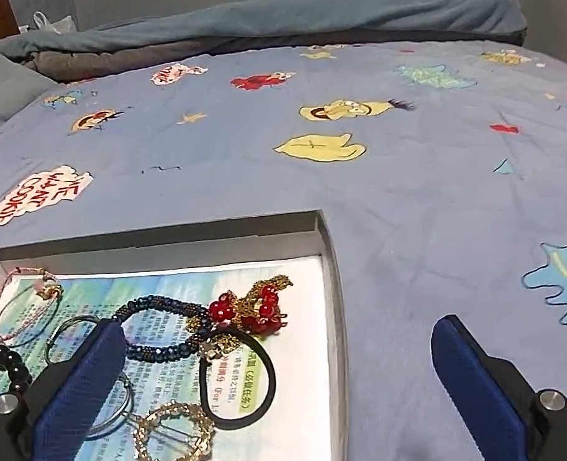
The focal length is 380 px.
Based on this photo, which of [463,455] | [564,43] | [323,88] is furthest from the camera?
[564,43]

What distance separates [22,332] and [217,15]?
108.0 centimetres

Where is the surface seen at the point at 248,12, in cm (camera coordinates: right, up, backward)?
(-10.2, 65.3, -101.4)

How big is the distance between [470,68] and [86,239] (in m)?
0.732

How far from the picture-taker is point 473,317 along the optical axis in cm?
18.7

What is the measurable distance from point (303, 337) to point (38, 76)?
1308 mm

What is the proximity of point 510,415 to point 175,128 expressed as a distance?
0.552m

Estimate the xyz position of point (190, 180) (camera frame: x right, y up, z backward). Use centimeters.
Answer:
(-9.5, 5.1, -38.2)

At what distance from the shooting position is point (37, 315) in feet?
0.775

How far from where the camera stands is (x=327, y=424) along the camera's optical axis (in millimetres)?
149

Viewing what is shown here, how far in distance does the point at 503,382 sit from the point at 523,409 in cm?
1.0

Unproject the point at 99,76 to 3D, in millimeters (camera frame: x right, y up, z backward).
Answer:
(-593, 494, -1057)

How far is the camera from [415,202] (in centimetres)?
29.2

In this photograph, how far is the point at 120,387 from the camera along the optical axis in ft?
0.588

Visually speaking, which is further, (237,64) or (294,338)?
(237,64)

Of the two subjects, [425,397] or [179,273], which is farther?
[179,273]

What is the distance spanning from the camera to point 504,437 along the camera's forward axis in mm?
64

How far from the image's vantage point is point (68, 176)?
452mm

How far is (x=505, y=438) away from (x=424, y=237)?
0.654ft

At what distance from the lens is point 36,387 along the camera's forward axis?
72 mm

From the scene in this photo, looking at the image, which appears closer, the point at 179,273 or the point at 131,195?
the point at 179,273

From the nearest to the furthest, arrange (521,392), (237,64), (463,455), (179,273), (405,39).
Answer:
(521,392), (463,455), (179,273), (237,64), (405,39)

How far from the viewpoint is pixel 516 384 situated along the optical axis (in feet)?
0.237
